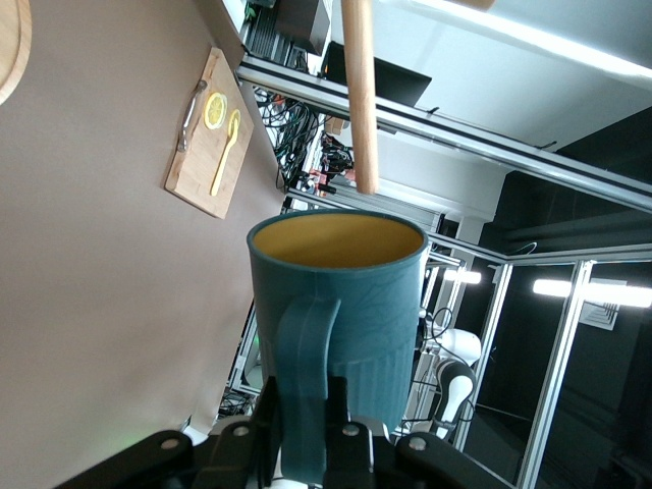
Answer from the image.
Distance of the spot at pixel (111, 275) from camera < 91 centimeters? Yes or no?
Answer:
yes
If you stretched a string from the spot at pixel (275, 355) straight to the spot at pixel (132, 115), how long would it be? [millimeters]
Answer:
446 millimeters
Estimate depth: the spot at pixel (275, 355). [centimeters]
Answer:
13.0 centimeters
